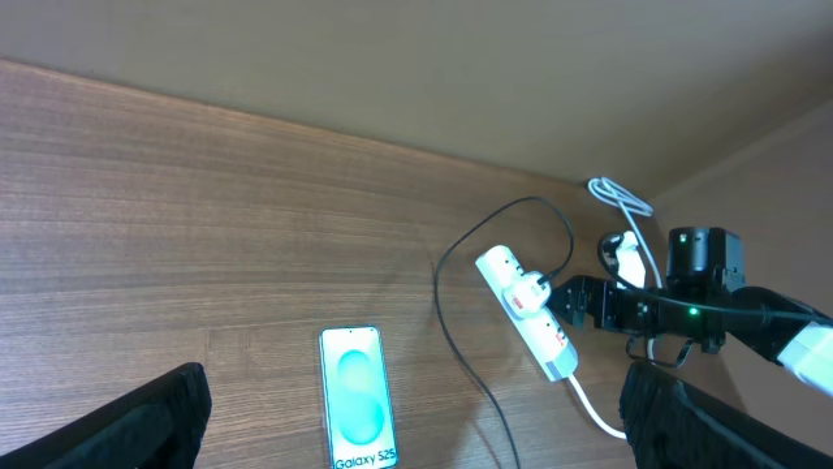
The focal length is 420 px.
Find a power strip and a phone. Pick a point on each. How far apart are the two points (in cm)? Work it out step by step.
Power strip: pixel (548, 343), depth ≈ 59.2 cm
Phone: pixel (357, 395), depth ≈ 44.1 cm
Gap in the image plane ≈ 24.8 cm
Depth gap = 59.2 - 44.1 = 15.1 cm
Distance = √(gap in the image plane² + depth gap²) = √(24.8² + 15.1²) = 29.0 cm
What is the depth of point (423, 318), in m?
0.537
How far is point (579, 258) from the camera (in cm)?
76.7
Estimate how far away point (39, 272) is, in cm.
35.9
